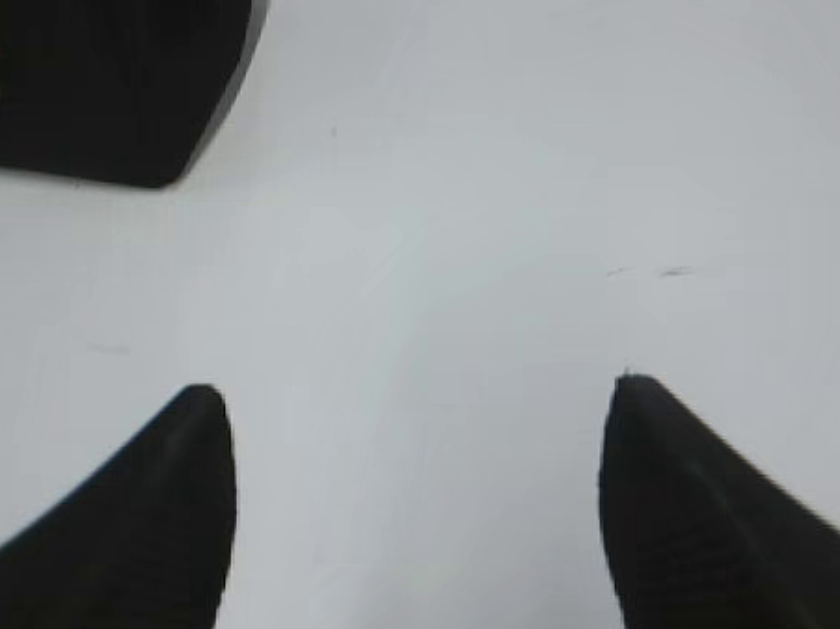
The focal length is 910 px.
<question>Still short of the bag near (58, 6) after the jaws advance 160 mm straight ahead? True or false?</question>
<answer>true</answer>
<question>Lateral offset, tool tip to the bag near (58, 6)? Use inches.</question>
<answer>5.3 in to the left</answer>
